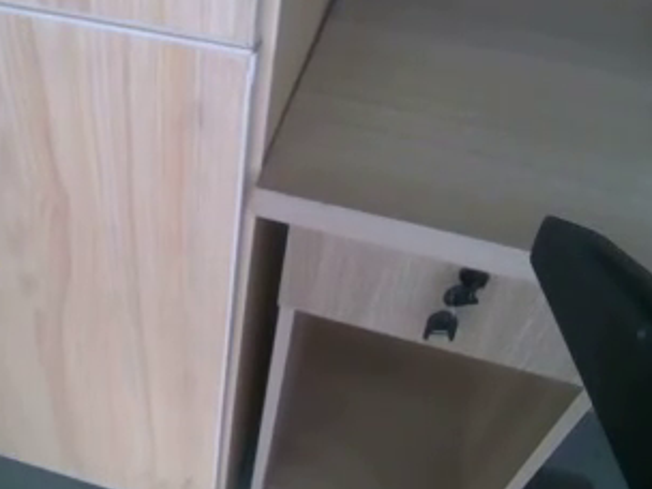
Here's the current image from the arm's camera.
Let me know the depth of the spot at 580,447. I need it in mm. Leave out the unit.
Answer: 1205
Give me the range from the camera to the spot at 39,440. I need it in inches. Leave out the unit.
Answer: 35.1
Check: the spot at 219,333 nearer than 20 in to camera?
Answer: no
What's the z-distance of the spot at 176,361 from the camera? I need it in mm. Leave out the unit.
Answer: 695
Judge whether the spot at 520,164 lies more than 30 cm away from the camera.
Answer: yes
